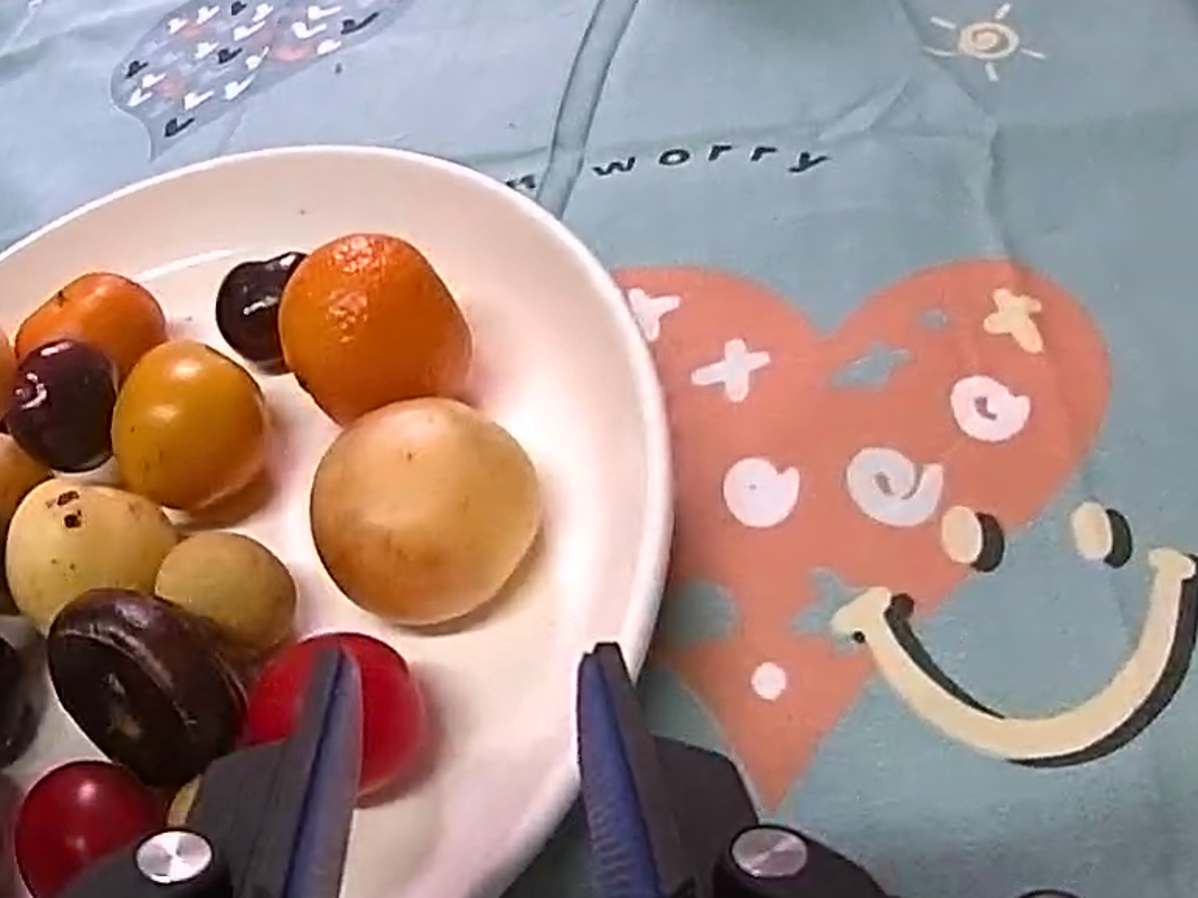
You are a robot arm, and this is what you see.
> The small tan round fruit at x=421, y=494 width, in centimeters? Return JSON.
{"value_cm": 4.4}
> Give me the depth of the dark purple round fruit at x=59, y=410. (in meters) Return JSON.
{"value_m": 0.210}
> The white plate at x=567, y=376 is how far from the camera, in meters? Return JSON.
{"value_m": 0.209}
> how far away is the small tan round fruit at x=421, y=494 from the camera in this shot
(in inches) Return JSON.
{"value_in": 7.0}
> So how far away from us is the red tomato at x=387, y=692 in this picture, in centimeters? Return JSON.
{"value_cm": 16.3}
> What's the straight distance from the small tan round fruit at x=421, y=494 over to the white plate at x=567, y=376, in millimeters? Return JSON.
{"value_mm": 50}
